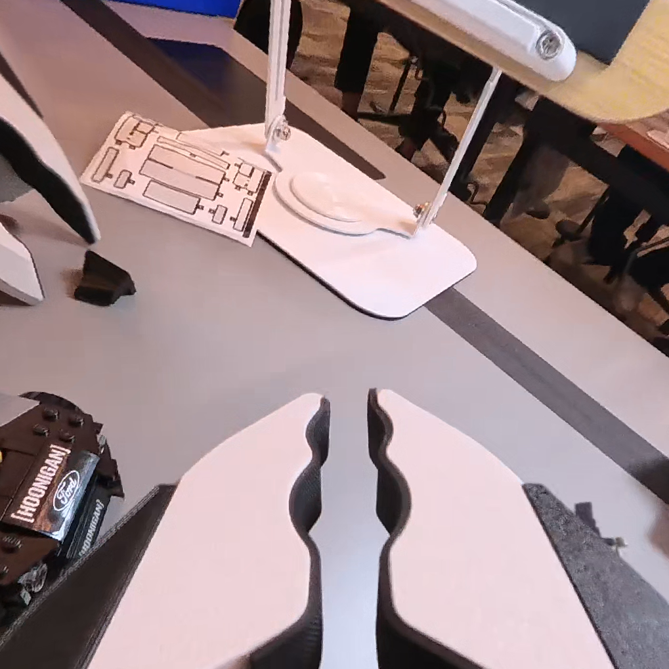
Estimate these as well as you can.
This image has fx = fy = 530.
Query: Could you work out the distance between the spot at pixel x=78, y=352 and the spot at pixel x=253, y=264 in inches?
Result: 5.1 inches
Query: Estimate depth: the spot at pixel x=253, y=264. Answer in inches.
Result: 13.6 inches
Query: distance from camera to the spot at pixel x=194, y=359 in inches?
Result: 10.4 inches
Query: In the actual world, the spot at pixel x=194, y=359 is how far from the spot at pixel x=292, y=331 in inches?
Result: 2.5 inches
